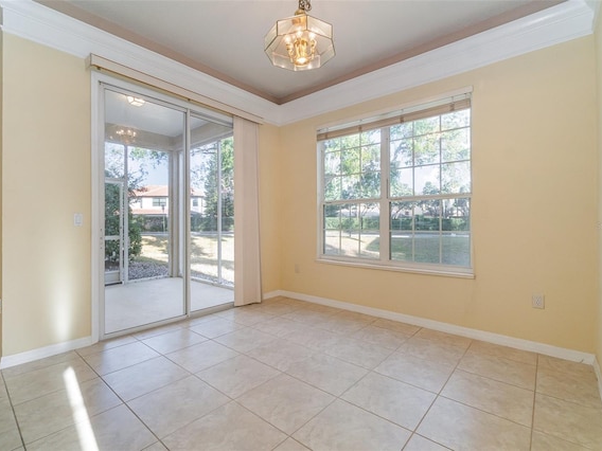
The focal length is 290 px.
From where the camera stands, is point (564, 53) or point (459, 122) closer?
point (564, 53)

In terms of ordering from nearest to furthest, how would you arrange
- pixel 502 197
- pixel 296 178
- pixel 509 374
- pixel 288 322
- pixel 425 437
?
pixel 425 437
pixel 509 374
pixel 502 197
pixel 288 322
pixel 296 178

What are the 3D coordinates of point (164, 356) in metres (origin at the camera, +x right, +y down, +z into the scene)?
(-1.16, 1.12, 2.41)

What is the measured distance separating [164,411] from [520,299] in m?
2.96

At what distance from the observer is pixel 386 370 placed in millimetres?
2223

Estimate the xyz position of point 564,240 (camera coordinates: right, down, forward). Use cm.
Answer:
(217, 13, 242)

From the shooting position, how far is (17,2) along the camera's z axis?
2182 millimetres

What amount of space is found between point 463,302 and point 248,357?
2.15 m

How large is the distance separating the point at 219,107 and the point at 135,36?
1058mm

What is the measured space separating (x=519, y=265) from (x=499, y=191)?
0.69 meters

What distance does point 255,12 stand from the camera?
8.37 ft

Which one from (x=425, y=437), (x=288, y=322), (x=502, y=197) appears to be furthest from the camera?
(x=288, y=322)

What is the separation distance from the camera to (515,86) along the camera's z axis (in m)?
2.62

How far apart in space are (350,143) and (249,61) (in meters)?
1.59

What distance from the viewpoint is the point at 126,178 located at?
3075 millimetres

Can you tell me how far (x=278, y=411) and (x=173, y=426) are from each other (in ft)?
1.93

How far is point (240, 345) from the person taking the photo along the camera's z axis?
8.66 feet

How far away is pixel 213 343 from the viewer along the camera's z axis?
2684 mm

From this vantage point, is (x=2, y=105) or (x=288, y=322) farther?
(x=288, y=322)

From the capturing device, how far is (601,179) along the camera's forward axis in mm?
2136

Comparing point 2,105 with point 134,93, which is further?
point 134,93

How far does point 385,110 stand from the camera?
3.37 m

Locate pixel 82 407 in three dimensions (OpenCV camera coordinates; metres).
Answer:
(-1.34, 1.12, 1.73)
